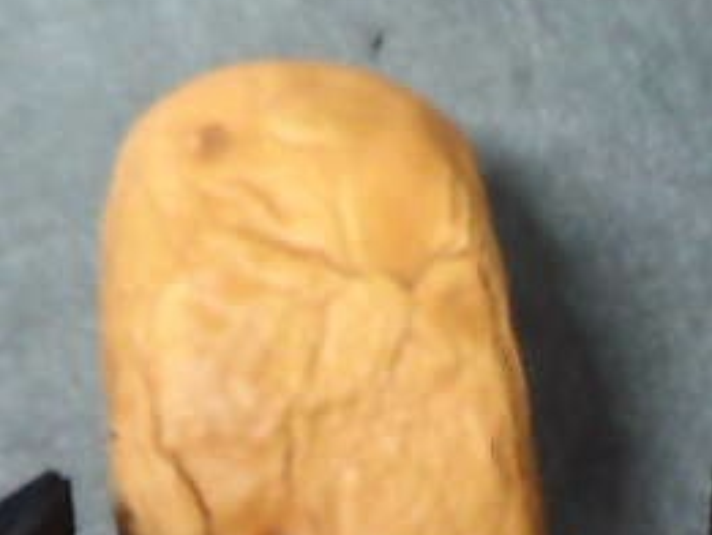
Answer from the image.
1. By what amount is the spot at (143, 105) deeper than the potato at (328, 465), in cm? Return JSON.
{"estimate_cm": 6.3}
2. By what amount is the spot at (331, 15) deeper than the spot at (295, 129), in cm? Return JSON.
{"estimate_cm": 5.3}
3. By what amount is the spot at (705, 45) deeper than the spot at (331, 236), in cm? Return JSON.
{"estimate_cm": 5.1}
4. What's the as-the-crow-flies distance from the spot at (391, 468) to the potato at (328, 465), in cm? Return JSON.
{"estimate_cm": 0.6}
